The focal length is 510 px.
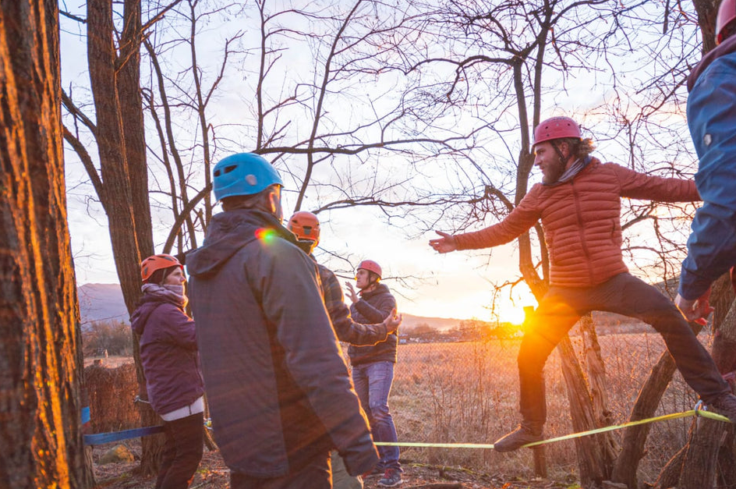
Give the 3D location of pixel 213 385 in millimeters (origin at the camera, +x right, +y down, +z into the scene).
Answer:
(-667, 619, 2236)

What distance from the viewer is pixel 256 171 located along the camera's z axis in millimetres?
2571

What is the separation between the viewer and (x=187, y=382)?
169 inches

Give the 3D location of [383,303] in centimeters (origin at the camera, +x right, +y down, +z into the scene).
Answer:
(21, 73, 613)

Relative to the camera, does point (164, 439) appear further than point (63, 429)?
Yes

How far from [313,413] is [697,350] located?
96.6 inches

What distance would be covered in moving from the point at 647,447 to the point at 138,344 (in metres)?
6.97

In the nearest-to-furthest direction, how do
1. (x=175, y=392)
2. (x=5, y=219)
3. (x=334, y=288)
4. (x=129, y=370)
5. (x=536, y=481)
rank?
(x=5, y=219)
(x=334, y=288)
(x=175, y=392)
(x=536, y=481)
(x=129, y=370)

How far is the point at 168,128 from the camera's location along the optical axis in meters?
9.37

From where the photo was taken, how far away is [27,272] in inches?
49.1

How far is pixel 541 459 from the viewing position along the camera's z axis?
5.86 metres

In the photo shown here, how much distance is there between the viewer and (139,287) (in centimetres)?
599

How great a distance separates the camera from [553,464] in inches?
297

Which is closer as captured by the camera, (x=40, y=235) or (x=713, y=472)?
(x=40, y=235)

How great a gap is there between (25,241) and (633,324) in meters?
46.8

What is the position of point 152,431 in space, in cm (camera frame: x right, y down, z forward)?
(-175, 154, 420)

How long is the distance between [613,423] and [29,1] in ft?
17.9

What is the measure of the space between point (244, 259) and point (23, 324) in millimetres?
1106

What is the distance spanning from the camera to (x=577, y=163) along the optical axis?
3.63 meters

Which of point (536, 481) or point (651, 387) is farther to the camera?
point (536, 481)

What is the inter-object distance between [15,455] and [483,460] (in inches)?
289

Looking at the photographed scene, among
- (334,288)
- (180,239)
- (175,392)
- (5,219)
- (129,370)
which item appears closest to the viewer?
(5,219)

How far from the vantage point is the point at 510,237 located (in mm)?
3876
